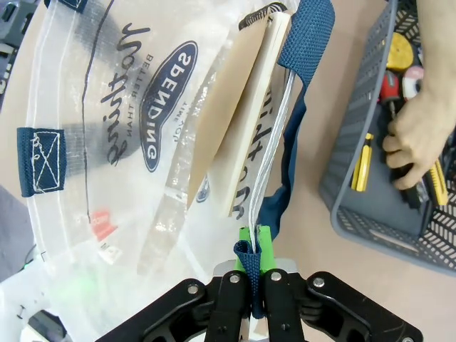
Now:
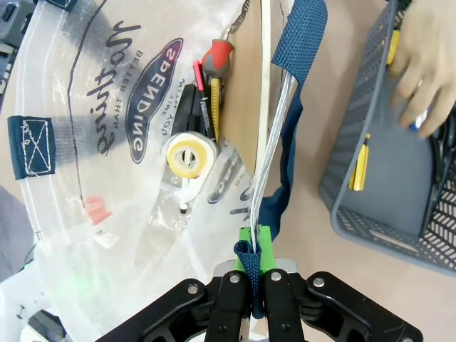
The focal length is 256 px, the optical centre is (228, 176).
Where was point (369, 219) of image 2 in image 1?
[369, 219]
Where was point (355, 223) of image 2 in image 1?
[355, 223]
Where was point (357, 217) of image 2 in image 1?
[357, 217]
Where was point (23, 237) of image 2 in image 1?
[23, 237]
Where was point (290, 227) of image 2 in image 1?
[290, 227]
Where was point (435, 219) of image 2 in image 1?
[435, 218]
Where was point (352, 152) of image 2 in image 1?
[352, 151]
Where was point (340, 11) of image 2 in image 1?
[340, 11]
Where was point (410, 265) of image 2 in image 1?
[409, 264]
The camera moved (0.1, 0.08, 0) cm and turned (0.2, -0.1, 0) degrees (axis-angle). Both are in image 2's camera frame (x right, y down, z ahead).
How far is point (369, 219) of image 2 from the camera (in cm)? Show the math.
Match in image 1: (369, 219)
Lens distortion: too large to triangulate
Depth by eye: about 34.1 cm
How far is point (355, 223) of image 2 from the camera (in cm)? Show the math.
Match in image 1: (355, 223)
Lens distortion: too large to triangulate
Depth by eye: about 28.7 cm
